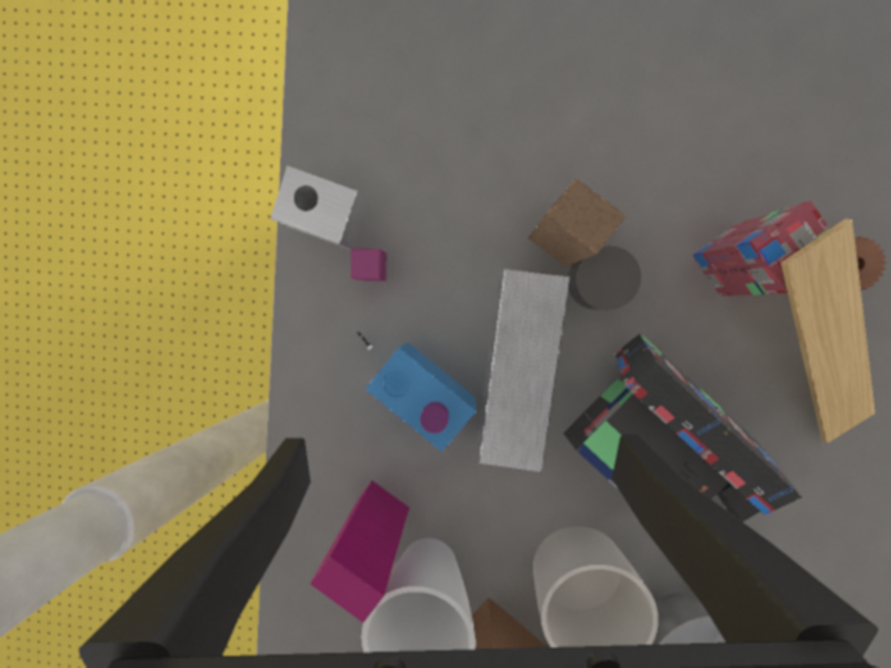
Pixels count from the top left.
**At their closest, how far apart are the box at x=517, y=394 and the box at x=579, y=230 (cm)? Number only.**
1.9

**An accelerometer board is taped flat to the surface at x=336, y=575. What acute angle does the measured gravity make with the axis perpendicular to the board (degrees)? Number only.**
0

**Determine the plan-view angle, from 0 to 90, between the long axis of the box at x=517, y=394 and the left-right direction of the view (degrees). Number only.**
83

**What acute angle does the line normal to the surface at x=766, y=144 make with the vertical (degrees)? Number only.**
0

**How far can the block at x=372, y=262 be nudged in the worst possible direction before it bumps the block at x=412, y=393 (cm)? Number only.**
6.8

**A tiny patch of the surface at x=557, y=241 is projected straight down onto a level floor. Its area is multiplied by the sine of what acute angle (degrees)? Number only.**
0

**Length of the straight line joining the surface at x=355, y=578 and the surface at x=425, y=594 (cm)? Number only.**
16.4

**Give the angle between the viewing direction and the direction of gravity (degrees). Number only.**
5

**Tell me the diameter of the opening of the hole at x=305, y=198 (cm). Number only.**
2.4

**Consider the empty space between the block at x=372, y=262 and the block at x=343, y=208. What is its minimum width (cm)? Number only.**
0.6

